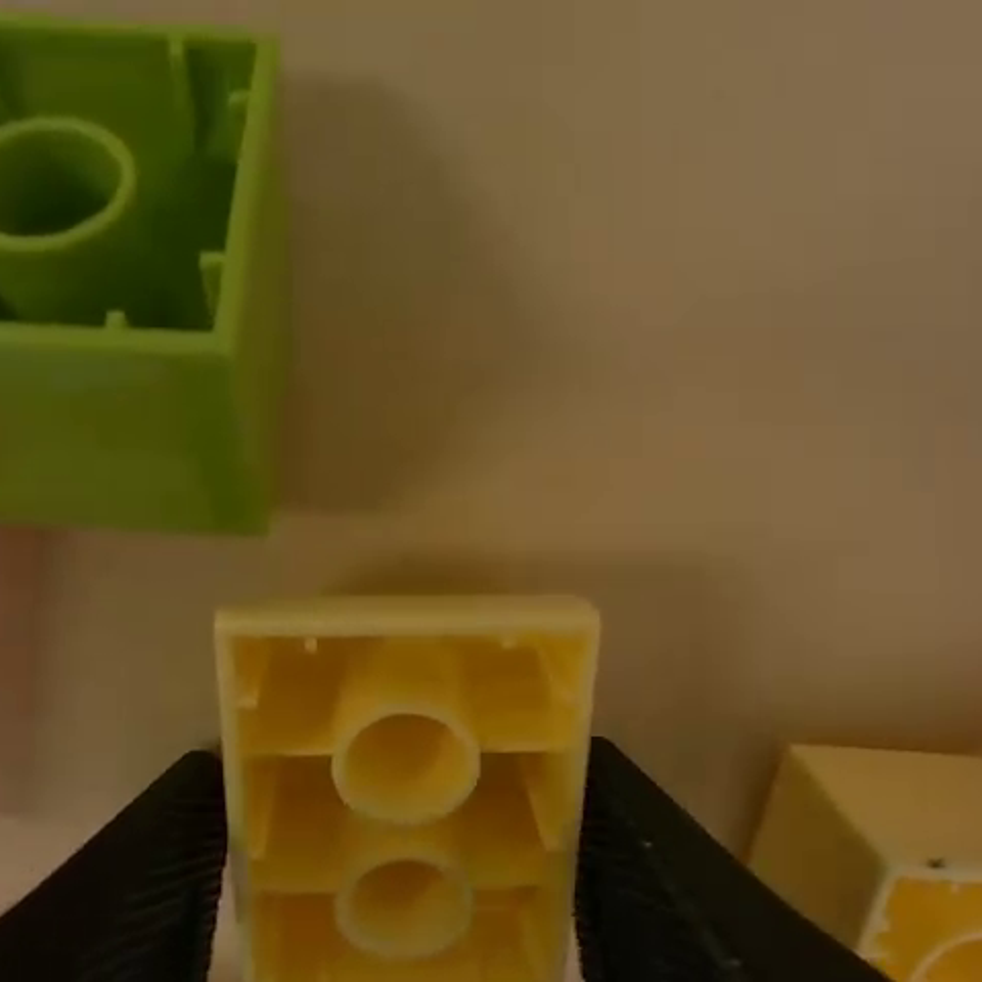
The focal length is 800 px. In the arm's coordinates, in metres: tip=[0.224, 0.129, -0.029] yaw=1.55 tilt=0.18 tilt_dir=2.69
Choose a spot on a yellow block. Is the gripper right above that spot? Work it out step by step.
Yellow block: at (404, 762)
Spot straight below the gripper: (400, 788)
Error right in the image ≈ 0.000 m
Error up in the image ≈ 0.013 m
Image right, in the arm's axes = (cos(yaw), sin(yaw)) = (cos(1.55), sin(1.55)) = (0.021, 1.000)
Image up, in the arm's axes = (-sin(yaw), cos(yaw)) = (-1.000, 0.021)
Move = error right × image right + error up × image up = 0.000 × (0.021, 1.000) + 0.013 × (-1.000, 0.021) = (-0.013, 0.000) m
Goal = tip + move = (0.224, 0.129) + (-0.013, 0.000) = (0.211, 0.129) m
Distance to move = √((-0.013)² + 0.000²) = 0.013 m
Lined up (within 0.02 m)? 0.013 < 0.02, so yes
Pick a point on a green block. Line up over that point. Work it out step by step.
Green block: at (95, 410)
Spot straight below the gripper: (400, 788)
Error right in the image ≈ -0.023 m
Error up in the image ≈ 0.051 m
Image right, in the arm's axes = (cos(yaw), sin(yaw)) = (cos(1.55), sin(1.55)) = (0.021, 1.000)
Image up, in the arm's axes = (-sin(yaw), cos(yaw)) = (-1.000, 0.021)
Move = error right × image right + error up × image up = -0.023 × (0.021, 1.000) + 0.051 × (-1.000, 0.021) = (-0.051, -0.022) m
Goal = tip + move = (0.224, 0.129) + (-0.051, -0.022) = (0.173, 0.107) m
Distance to move = √((-0.051)² + (-0.022)²) = 0.056 m
Lined up before moving (within 0.02 m)? 0.056 ≥ 0.02, so no
